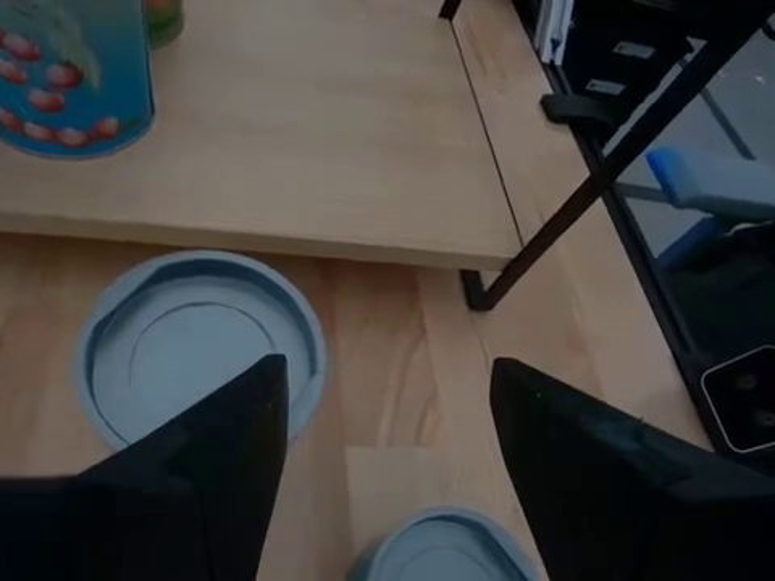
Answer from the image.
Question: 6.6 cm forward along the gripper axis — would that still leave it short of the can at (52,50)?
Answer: Yes

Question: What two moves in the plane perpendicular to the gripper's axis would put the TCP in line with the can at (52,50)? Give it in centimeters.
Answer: left by 10.8, then up by 7.3

